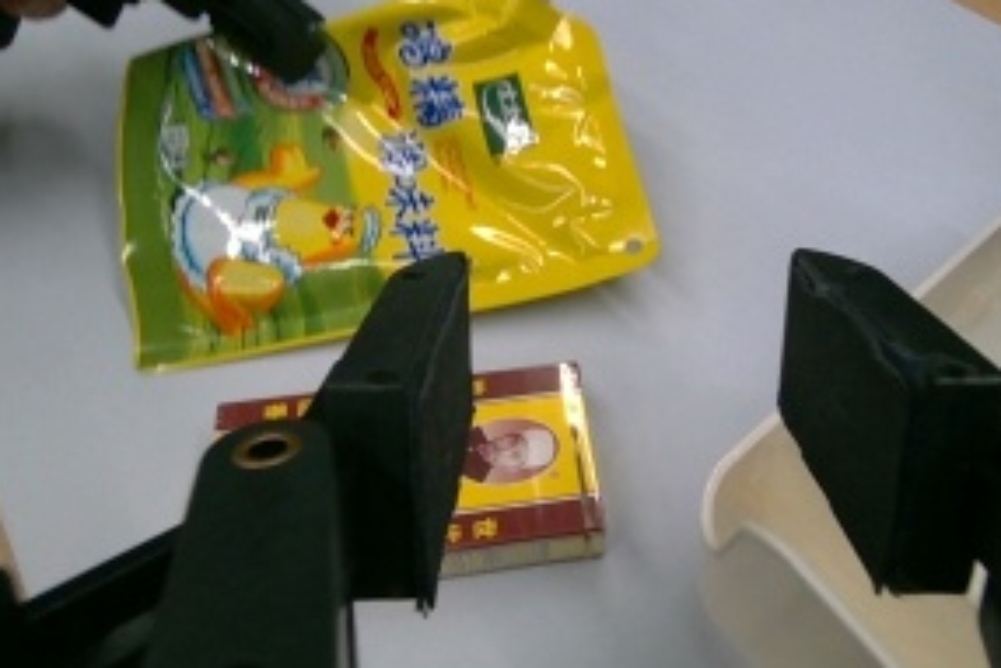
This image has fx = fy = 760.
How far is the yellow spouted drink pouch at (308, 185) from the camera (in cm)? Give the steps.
Real size ≈ 19.8 cm
Edges: (123, 240), (610, 97)
Apparent size = √((610 − 123)² + (240 − 97)²) = 508 px
Depth = focal length × real size ÷ apparent size = 760 × 19.8 ÷ 508 = 29.6 cm
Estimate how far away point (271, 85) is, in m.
0.30
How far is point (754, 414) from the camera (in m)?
0.27
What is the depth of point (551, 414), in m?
0.25
